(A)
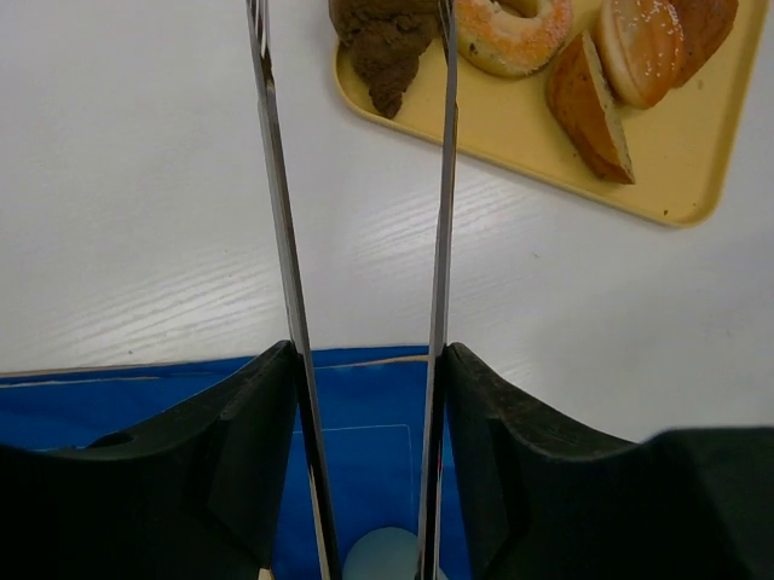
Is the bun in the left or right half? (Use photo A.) Right
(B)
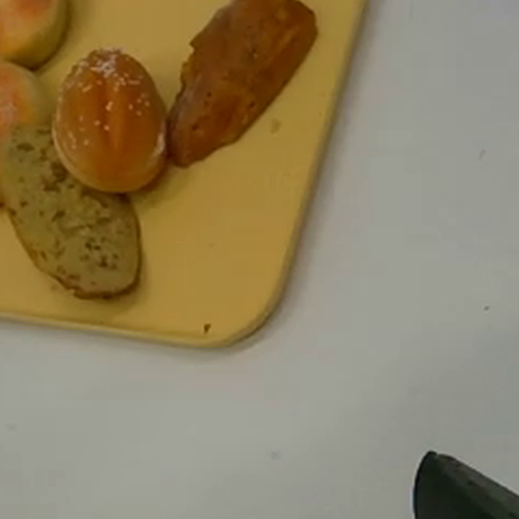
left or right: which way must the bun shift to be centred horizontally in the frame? Right
